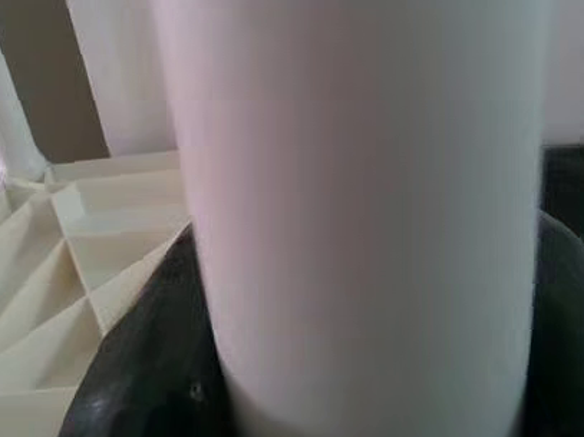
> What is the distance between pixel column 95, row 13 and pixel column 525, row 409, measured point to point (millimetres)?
527 mm.
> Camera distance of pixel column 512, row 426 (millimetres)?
62 mm.
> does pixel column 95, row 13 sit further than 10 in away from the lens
Yes.
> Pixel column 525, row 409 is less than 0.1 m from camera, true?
Yes.
